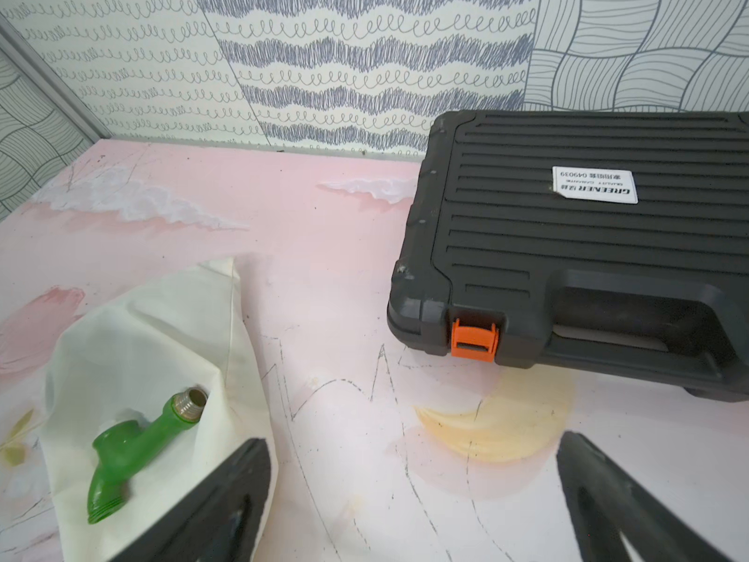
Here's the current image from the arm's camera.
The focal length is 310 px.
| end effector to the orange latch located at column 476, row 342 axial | 14 centimetres |
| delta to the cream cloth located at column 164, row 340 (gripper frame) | 20 centimetres to the left, then 7 centimetres down, then 14 centimetres forward |
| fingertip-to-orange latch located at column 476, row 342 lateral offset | 5 centimetres to the right |
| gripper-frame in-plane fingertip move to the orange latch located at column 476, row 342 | 5 centimetres to the right, then 7 centimetres down |
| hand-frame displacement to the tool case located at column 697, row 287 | 21 centimetres to the right, then 2 centimetres down, then 14 centimetres forward |
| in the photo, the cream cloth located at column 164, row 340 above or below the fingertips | above |
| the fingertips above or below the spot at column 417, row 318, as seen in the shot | below |
